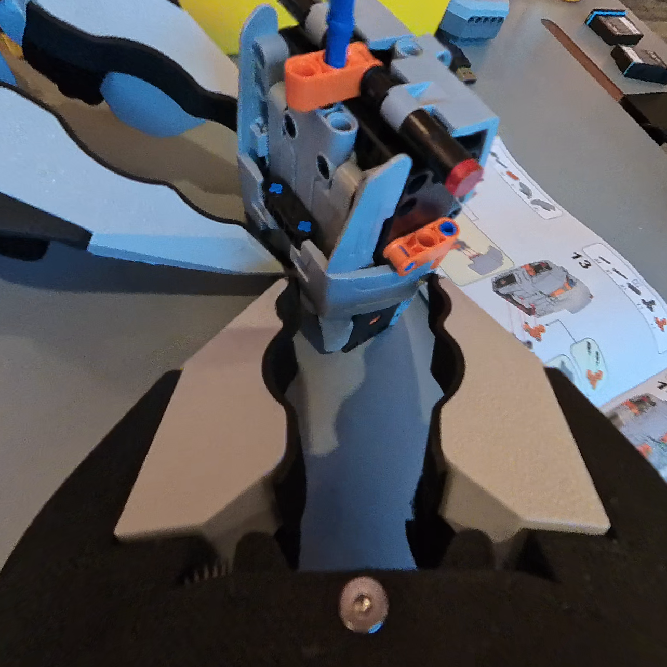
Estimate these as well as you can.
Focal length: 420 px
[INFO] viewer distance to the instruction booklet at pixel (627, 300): 20.6 centimeters
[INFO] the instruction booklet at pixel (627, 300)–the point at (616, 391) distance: 5.2 centimeters
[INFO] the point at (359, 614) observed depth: 5.5 centimeters
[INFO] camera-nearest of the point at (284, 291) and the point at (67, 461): the point at (284, 291)
